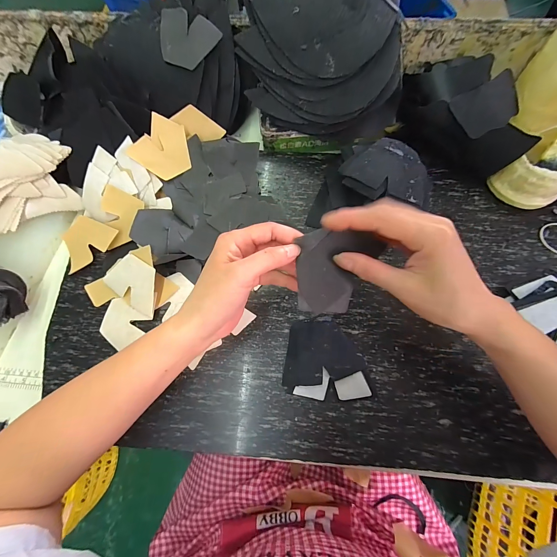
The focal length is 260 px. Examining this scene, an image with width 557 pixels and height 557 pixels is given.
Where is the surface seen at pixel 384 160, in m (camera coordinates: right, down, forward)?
(0.126, -0.139, 0.318)

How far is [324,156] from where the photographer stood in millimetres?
390

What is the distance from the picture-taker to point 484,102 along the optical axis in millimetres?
322

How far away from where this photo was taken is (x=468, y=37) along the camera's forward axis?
0.357 metres

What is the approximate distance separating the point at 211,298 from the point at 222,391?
0.154m

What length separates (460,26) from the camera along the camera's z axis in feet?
1.150

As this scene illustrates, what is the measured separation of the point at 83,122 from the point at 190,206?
181 millimetres

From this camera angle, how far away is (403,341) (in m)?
0.311

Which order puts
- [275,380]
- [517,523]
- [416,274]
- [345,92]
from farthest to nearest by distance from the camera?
1. [517,523]
2. [345,92]
3. [275,380]
4. [416,274]

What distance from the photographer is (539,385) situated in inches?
7.95

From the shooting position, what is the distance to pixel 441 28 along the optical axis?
0.352m

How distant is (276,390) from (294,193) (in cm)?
26.0

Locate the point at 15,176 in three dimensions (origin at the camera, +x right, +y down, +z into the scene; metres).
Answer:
(-0.345, -0.133, 0.343)

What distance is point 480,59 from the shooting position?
1.027 ft

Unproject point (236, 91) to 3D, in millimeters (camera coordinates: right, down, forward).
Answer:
(-59, -260, 370)

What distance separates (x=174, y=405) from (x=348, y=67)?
444 mm

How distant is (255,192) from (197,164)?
90 mm

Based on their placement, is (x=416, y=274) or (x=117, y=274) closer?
(x=416, y=274)

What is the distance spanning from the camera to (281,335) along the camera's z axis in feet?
1.039

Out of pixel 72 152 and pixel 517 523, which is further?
pixel 517 523

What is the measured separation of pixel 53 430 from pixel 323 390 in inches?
9.61

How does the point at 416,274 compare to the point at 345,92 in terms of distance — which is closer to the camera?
the point at 416,274

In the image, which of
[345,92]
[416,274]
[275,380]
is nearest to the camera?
[416,274]
